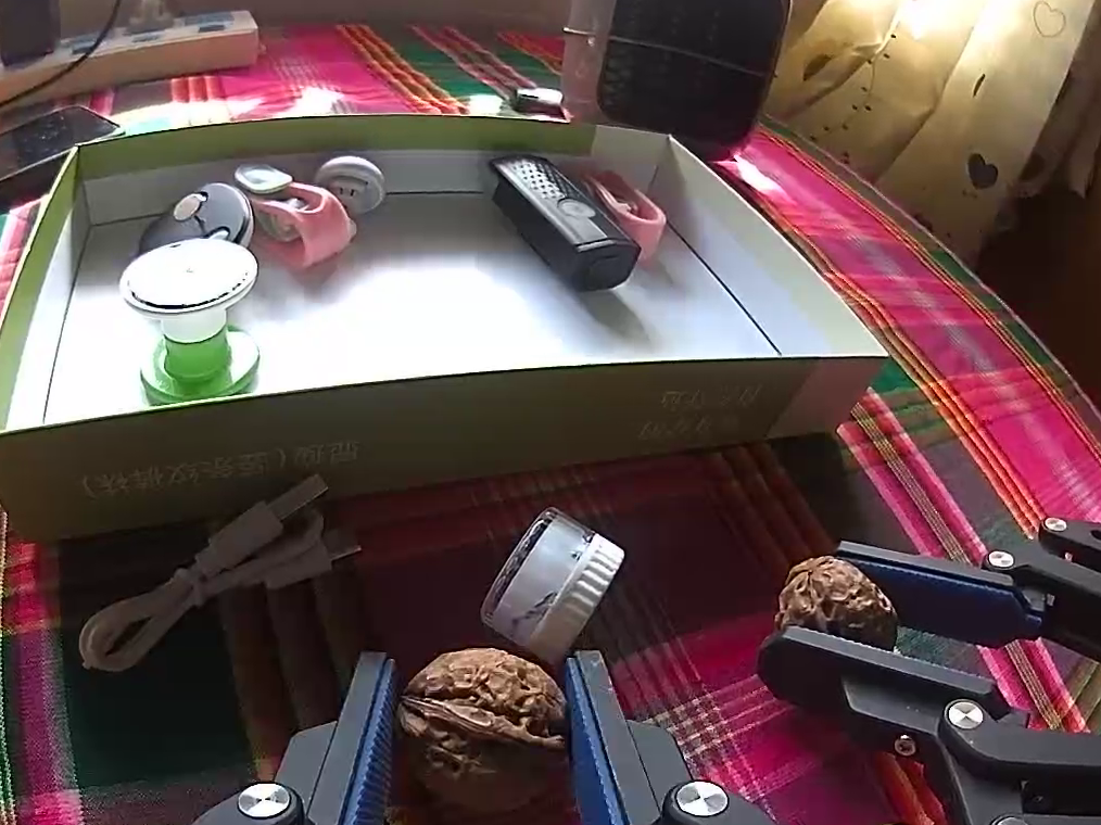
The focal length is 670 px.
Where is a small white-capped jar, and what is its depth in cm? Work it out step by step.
Position in the image: (555, 580)
Endpoints: (505, 560), (593, 613)
Size in the image = √((593 − 505)² + (613 − 560)²) = 103 px
Real size ≈ 1.9 cm
Distance from the camera = focal length × real size / size in the image = 670 × 1.9 / 103 = 12.4 cm
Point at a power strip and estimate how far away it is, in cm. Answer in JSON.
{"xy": [77, 75], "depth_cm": 29.1}
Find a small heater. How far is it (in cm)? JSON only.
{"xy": [680, 37], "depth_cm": 26.9}
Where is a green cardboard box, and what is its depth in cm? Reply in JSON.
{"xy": [370, 439], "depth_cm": 13.7}
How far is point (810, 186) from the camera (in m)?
0.367
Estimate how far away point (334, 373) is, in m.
0.177
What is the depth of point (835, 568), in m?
0.133
